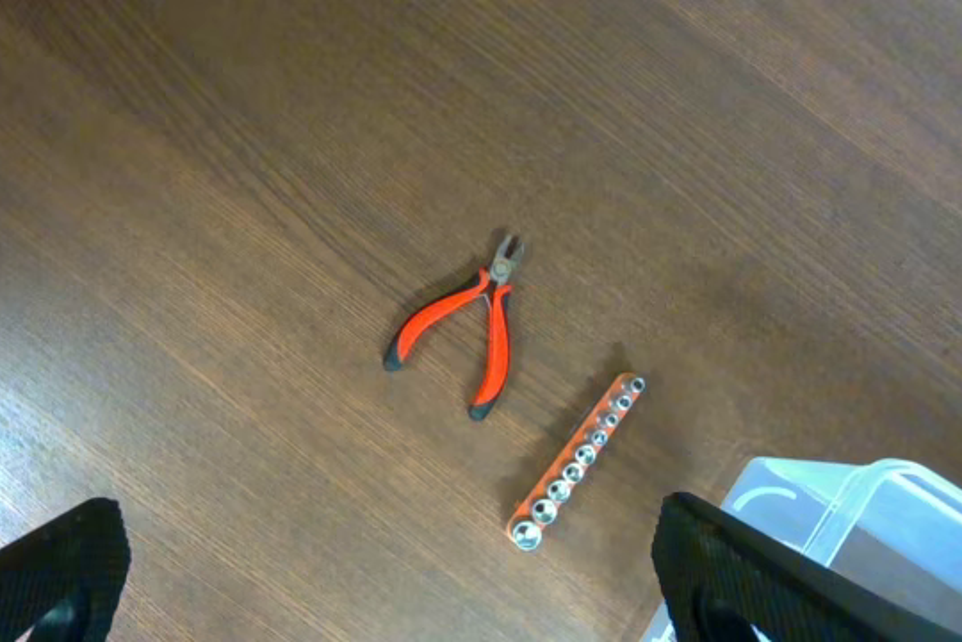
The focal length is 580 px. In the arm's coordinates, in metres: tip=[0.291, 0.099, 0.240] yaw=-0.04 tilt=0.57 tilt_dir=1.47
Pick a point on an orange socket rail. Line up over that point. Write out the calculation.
Orange socket rail: pixel (538, 510)
Going straight down, the gripper lands at: (378, 429)
Gap right in the picture ≈ 0.093 m
Gap up in the picture ≈ -0.045 m
Picture right, in the arm's axes = (cos(yaw), sin(yaw)) = (cos(-0.04), sin(-0.04)) = (0.999, -0.040)
Picture up, in the arm's axes = (-sin(yaw), cos(yaw)) = (0.040, 0.999)
Move = gap right * picture right + gap up * picture up = 0.093 * (0.999, -0.040) + (-0.045) * (0.040, 0.999) = (0.091, -0.049) m
Target = tip + move = (0.291, 0.099) + (0.091, -0.049) = (0.382, 0.050) m
Distance to move = sqrt(0.091^2 + (-0.049)^2) = 0.103 m
Lined up before the move (within 0.02 m)? 0.103 >= 0.02, so no
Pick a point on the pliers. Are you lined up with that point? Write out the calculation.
Pliers: pixel (490, 288)
Going straight down, the gripper lands at: (378, 429)
Gap right in the picture ≈ 0.067 m
Gap up in the picture ≈ 0.085 m
Picture right, in the arm's axes = (cos(yaw), sin(yaw)) = (cos(-0.04), sin(-0.04)) = (0.999, -0.040)
Picture up, in the arm's axes = (-sin(yaw), cos(yaw)) = (0.040, 0.999)
Move = gap right * picture right + gap up * picture up = 0.067 * (0.999, -0.040) + 0.085 * (0.040, 0.999) = (0.070, 0.082) m
Target = tip + move = (0.291, 0.099) + (0.070, 0.082) = (0.361, 0.181) m
Distance to move = sqrt(0.070^2 + 0.082^2) = 0.108 m
Lined up (within 0.02 m)? 0.108 >= 0.02, so no
